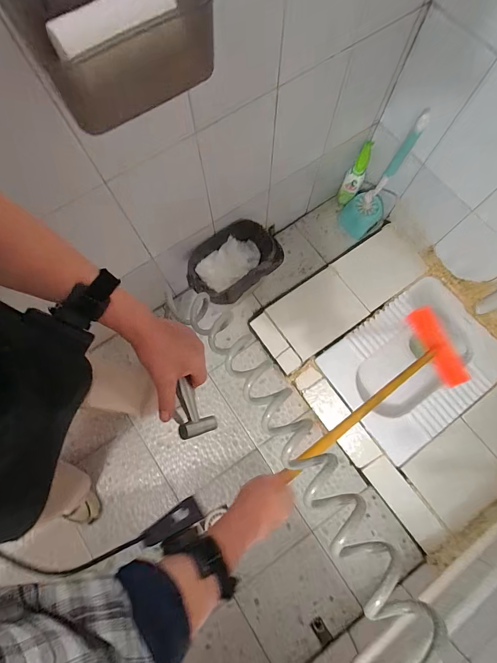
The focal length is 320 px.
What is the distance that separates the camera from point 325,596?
3.207ft

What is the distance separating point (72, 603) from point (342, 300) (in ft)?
3.606

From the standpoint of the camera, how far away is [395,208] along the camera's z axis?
112.1cm

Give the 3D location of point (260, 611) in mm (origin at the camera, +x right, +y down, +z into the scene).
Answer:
(36, 858, 969)

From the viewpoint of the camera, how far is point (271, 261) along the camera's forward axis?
3.104 feet

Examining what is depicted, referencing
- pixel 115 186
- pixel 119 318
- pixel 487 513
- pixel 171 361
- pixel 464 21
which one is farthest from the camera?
pixel 487 513

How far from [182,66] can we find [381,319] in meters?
0.982

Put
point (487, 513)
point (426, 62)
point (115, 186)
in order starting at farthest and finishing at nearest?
point (487, 513) → point (426, 62) → point (115, 186)

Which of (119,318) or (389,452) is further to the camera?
(389,452)

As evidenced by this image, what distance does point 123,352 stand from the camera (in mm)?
923

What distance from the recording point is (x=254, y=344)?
1.147 m

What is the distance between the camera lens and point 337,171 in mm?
1131

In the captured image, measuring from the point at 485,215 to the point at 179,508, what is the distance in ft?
3.800

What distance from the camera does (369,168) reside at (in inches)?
43.09

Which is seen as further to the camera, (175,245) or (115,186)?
(175,245)

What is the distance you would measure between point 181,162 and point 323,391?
2.675ft

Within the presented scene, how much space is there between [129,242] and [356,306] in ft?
2.617

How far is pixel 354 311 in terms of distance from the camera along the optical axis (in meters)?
1.152

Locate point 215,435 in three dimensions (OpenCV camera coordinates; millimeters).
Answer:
(-115, 360, 1094)

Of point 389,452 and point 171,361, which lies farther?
point 389,452

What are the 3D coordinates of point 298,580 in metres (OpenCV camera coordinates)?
(0.156, 0.776, 0.985)

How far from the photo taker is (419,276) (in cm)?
119.1

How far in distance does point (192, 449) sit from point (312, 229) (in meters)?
0.930
